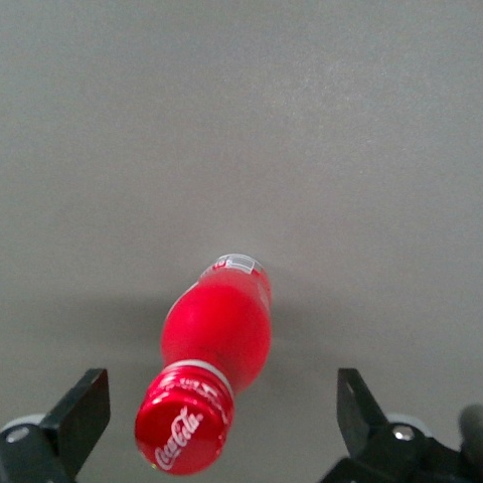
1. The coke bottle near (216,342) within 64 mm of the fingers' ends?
Yes.
